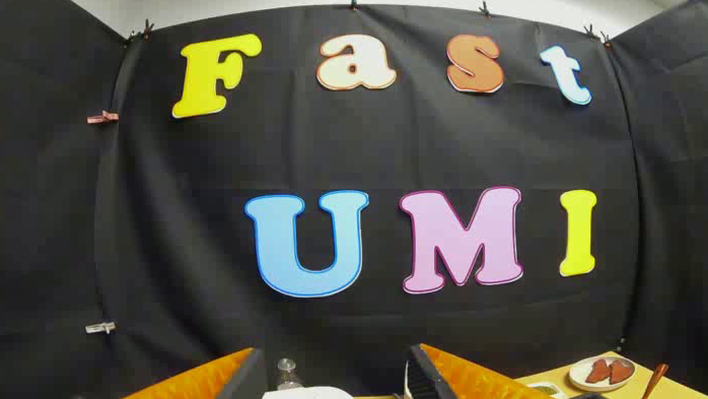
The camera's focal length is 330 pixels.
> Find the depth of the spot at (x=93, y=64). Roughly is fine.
About 29 inches
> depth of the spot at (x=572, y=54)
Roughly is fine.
About 35 inches
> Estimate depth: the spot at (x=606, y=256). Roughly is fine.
About 31 inches
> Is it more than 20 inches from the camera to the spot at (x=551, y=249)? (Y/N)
Y
